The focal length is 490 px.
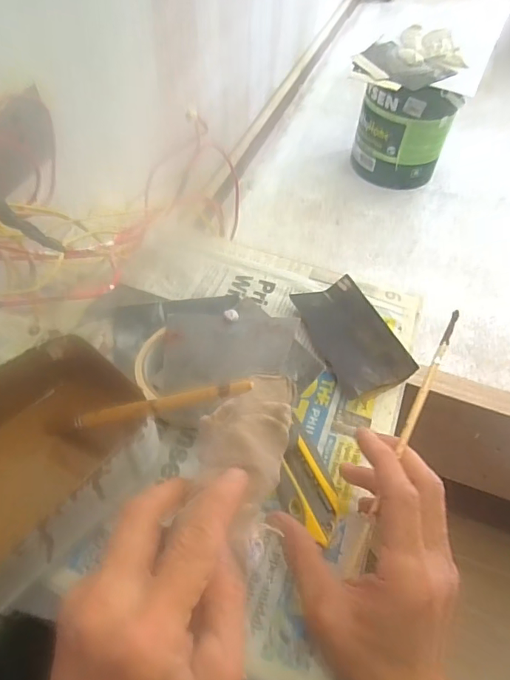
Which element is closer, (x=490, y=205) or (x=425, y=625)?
(x=425, y=625)

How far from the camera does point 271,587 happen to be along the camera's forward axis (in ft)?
1.022

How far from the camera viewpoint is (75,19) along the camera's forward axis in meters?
0.430

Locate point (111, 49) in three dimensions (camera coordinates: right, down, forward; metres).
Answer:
(-0.146, -0.296, 0.490)

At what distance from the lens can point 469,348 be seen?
72.3 centimetres

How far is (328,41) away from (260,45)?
59.1 centimetres

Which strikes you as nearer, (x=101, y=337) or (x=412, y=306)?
(x=101, y=337)

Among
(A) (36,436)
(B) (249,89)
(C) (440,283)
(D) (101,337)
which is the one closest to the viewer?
(A) (36,436)

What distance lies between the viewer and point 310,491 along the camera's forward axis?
347 millimetres

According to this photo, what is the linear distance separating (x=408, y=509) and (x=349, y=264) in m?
0.606

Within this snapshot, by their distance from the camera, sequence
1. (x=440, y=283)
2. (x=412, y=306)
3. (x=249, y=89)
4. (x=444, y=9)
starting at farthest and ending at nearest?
1. (x=444, y=9)
2. (x=249, y=89)
3. (x=440, y=283)
4. (x=412, y=306)

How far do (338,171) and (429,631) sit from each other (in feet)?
2.931

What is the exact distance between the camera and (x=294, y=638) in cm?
29.7

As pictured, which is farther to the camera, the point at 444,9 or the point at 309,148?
the point at 444,9

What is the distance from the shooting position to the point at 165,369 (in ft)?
1.257

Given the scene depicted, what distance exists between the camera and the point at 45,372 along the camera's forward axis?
347 millimetres

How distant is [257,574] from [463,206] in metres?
0.847

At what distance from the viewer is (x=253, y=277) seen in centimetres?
48.7

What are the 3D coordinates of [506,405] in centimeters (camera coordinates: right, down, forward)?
(31.7, 8.2, 61.5)

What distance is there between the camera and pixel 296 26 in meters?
1.105

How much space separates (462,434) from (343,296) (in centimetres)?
33.2

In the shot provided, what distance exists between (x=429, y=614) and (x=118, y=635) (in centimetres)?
16.0

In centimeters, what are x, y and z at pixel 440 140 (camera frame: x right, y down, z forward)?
(34.2, -37.0, 89.6)
